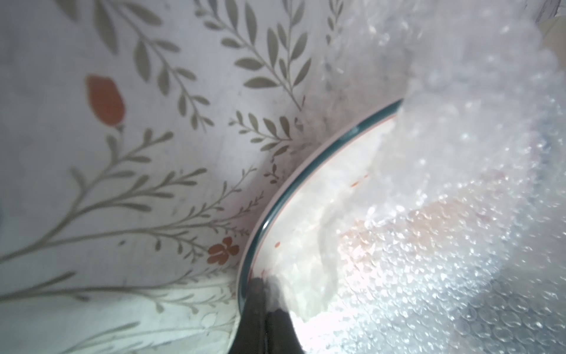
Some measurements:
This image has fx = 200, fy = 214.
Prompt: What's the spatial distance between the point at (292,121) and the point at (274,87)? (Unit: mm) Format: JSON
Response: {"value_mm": 14}

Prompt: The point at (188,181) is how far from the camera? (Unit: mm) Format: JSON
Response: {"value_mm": 66}

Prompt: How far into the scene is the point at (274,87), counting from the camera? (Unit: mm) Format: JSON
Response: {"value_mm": 70}

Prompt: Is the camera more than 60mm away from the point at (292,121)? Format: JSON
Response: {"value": true}

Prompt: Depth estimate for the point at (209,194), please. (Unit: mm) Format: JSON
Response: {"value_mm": 72}

